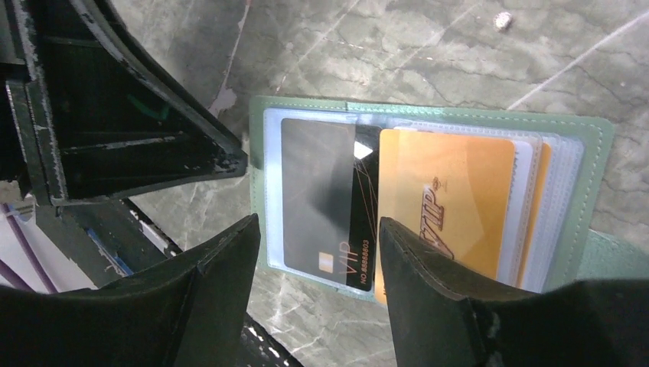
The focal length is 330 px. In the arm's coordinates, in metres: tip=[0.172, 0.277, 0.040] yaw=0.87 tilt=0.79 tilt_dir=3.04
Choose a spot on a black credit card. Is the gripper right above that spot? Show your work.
Black credit card: at (321, 191)
Spot straight below the gripper: (346, 206)
Offset right in the picture ≈ -0.014 m
Offset up in the picture ≈ 0.006 m
Picture right, in the arm's axes = (cos(yaw), sin(yaw)) = (cos(0.87), sin(0.87)) = (0.645, 0.764)
Picture up, in the arm's axes = (-sin(yaw), cos(yaw)) = (-0.764, 0.645)
Move = offset right × picture right + offset up × picture up = -0.014 × (0.645, 0.764) + 0.006 × (-0.764, 0.645) = (-0.014, -0.007) m
Target = tip + move = (0.172, 0.277) + (-0.014, -0.007) = (0.158, 0.270) m
Distance to move = √((-0.014)² + (-0.007)²) = 0.016 m
Lined up (within 0.02 m)? 0.016 < 0.02, so yes
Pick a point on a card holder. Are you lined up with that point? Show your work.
Card holder: at (593, 153)
Spot straight below the gripper: (346, 206)
Offset right in the picture ≈ 0.099 m
Offset up in the picture ≈ 0.035 m
Picture right, in the arm's axes = (cos(yaw), sin(yaw)) = (cos(0.87), sin(0.87)) = (0.645, 0.764)
Picture up, in the arm's axes = (-sin(yaw), cos(yaw)) = (-0.764, 0.645)
Move = offset right × picture right + offset up × picture up = 0.099 × (0.645, 0.764) + 0.035 × (-0.764, 0.645) = (0.037, 0.098) m
Target = tip + move = (0.172, 0.277) + (0.037, 0.098) = (0.209, 0.375) m
Distance to move = √(0.037² + 0.098²) = 0.105 m
Lined up (within 0.02 m)? 0.105 ≥ 0.02, so no
